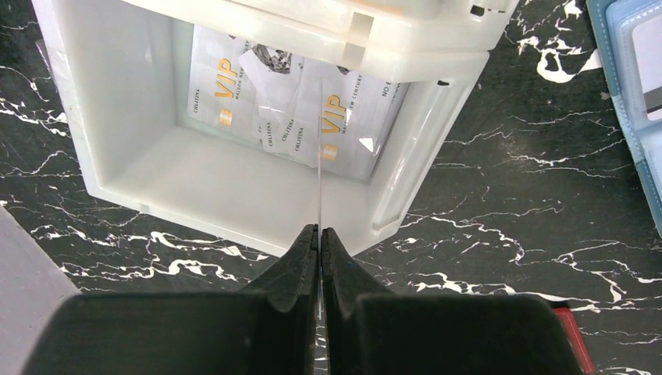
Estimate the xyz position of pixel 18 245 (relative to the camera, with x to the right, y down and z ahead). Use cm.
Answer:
(-34.2, 6.1, 37.1)

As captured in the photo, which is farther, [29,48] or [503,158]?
[29,48]

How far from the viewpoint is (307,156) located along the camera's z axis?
0.754 ft

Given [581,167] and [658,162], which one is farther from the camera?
[581,167]

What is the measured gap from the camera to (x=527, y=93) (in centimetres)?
18.5

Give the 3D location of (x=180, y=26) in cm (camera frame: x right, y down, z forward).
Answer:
(-8.5, -9.6, 19.7)

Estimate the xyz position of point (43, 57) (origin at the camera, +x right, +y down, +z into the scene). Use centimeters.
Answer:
(-19.7, -9.3, 23.3)

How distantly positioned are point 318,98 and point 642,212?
21.9 cm

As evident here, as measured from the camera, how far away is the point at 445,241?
0.855 feet

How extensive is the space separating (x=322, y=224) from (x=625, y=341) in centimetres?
29.9

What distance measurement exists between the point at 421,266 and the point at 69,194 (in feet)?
1.09

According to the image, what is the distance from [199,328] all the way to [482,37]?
148 mm

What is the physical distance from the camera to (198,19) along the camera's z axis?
0.385ft

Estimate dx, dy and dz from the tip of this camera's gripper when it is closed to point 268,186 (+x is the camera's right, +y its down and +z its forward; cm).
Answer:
(-3.3, -2.0, 6.4)

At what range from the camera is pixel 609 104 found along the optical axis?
18.0 centimetres

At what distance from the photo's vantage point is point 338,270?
91 mm

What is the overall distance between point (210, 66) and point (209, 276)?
0.23 metres

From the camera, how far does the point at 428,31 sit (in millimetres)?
111

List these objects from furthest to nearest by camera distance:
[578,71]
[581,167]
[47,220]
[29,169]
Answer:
[47,220] → [29,169] → [581,167] → [578,71]

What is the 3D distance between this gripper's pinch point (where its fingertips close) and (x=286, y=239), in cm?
4.0

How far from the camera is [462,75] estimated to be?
0.471ft

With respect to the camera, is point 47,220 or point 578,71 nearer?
point 578,71

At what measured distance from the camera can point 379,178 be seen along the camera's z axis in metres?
0.21

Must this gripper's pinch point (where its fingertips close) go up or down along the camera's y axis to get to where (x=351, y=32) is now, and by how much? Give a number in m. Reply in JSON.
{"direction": "up", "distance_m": 0.070}

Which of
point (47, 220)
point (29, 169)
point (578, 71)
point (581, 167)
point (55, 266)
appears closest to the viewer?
point (578, 71)

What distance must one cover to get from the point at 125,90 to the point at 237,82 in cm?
6.3

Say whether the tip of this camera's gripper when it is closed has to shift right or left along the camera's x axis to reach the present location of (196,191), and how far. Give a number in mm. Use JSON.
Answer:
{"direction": "left", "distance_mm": 72}
